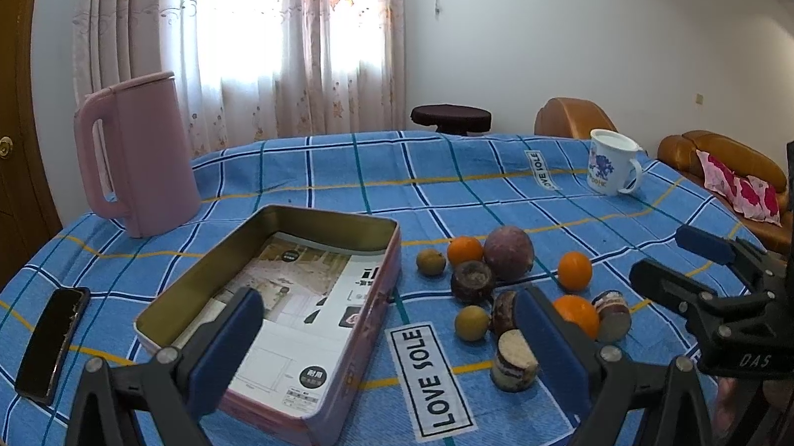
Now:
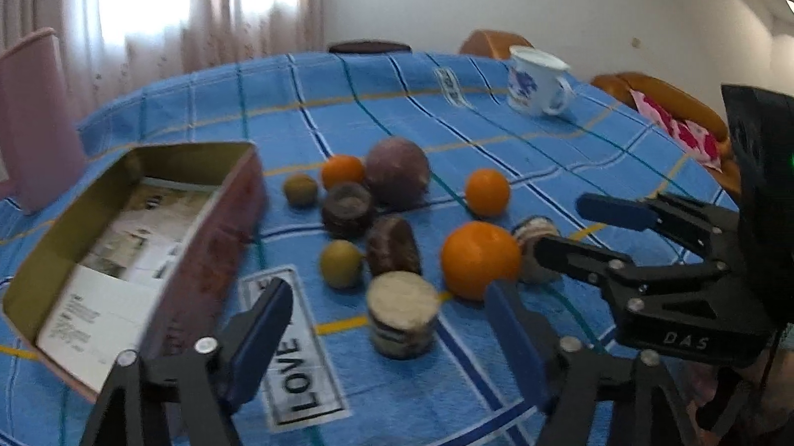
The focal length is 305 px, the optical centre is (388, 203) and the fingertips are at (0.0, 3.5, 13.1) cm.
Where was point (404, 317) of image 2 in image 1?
[523, 360]
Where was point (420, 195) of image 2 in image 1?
[525, 273]
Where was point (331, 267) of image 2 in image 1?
[466, 325]
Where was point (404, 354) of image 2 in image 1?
[516, 388]
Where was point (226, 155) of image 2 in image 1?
[368, 227]
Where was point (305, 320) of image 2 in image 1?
[444, 363]
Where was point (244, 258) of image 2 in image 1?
[388, 314]
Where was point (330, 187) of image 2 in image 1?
[457, 263]
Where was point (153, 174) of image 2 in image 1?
[288, 231]
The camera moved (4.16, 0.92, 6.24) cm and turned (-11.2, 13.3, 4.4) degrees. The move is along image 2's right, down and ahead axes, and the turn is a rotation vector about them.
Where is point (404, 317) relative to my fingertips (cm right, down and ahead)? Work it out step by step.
Match in image 1: (523, 360)
Lens distortion: too large to triangulate
Depth ≈ 12.2 cm
Right of the camera ≈ 0.7 cm
Down from the camera ≈ 4.8 cm
From the fingertips = (right, down, depth) − fingertips = (0.7, 4.8, 12.2) − (0.0, 3.5, 13.1) = (0.7, 1.3, -0.9) cm
Would the fingertips close on that exact spot? maybe
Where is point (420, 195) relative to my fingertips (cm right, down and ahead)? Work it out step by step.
Match in image 1: (525, 273)
Lens distortion: too large to triangulate
Depth ≈ 21.5 cm
Right of the camera = (x − centre x) × depth / focal length = (420 − 388) × 21.5 / 305 = 2.3 cm
Down from the camera = (y − centre y) × depth / focal length = (195 − 203) × 21.5 / 305 = -0.6 cm
From the fingertips = (right, down, depth) − fingertips = (2.3, -0.6, 21.5) − (0.0, 3.5, 13.1) = (2.3, -4.1, 8.4) cm
Would the fingertips close on that exact spot? no
